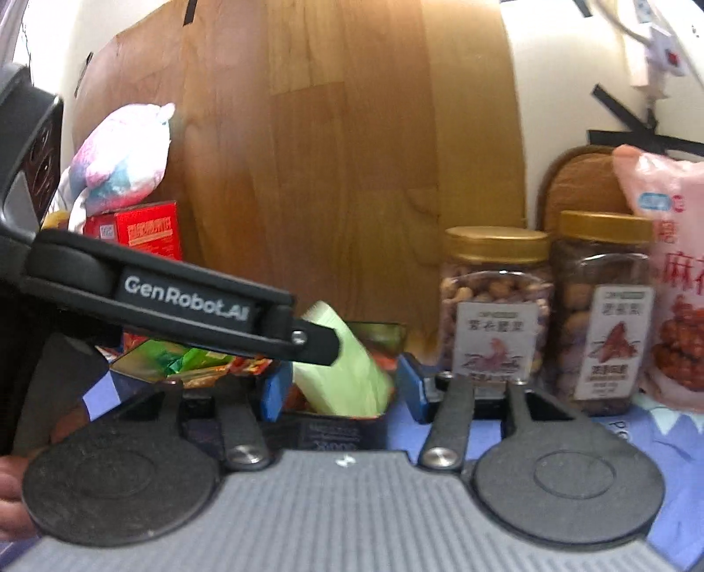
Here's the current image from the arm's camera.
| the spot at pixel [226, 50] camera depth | 309 mm |
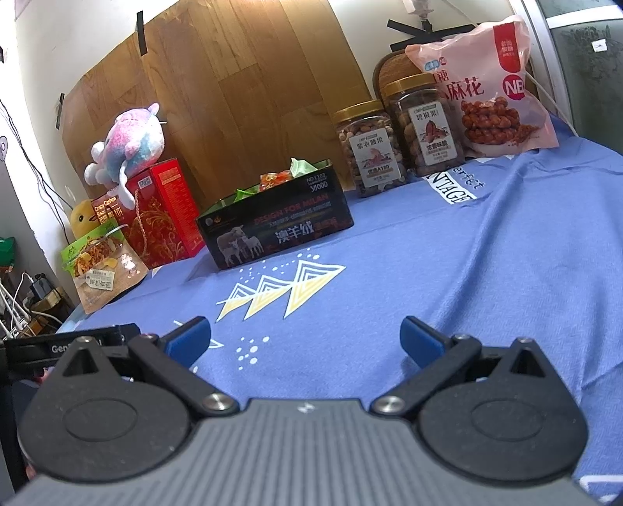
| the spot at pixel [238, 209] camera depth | 356 mm |
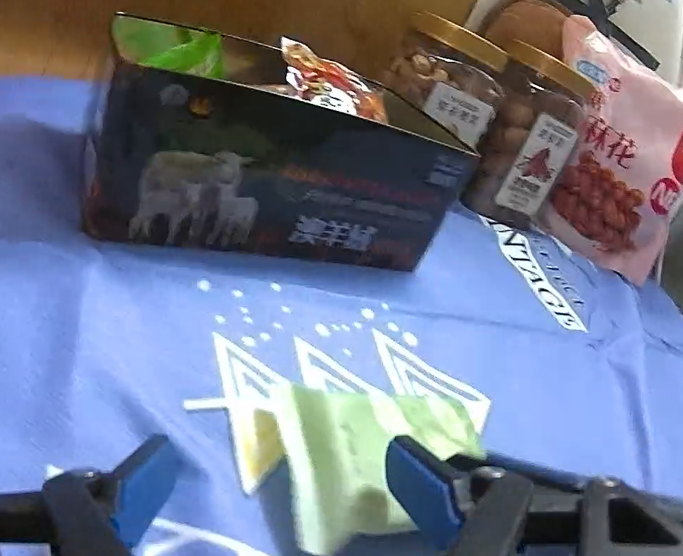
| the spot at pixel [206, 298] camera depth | 208 mm |
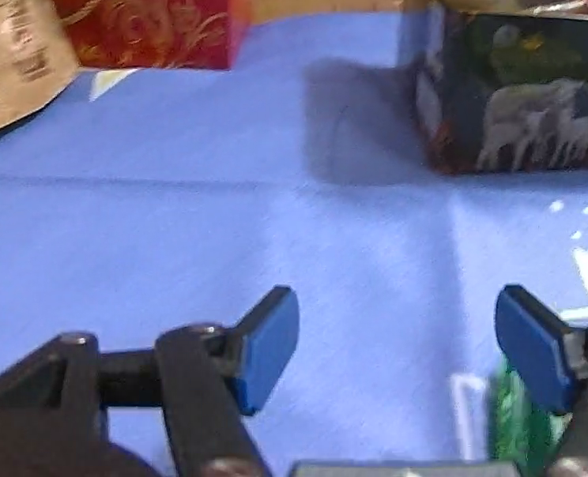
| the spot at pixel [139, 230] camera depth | 240 mm |
